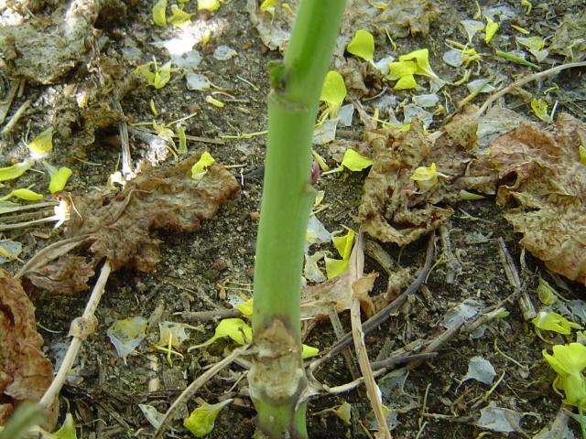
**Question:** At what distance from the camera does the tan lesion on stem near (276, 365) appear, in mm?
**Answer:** 224 mm

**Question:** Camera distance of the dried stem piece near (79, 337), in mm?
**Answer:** 249 mm

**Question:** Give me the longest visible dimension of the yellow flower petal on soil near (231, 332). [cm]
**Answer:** 1.6 cm

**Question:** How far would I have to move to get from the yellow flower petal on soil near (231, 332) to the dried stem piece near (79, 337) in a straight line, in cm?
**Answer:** 3.7 cm

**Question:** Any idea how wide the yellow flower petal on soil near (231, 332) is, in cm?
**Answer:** 0.7 cm

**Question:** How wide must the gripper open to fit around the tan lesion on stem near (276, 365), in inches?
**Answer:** 0.4 in

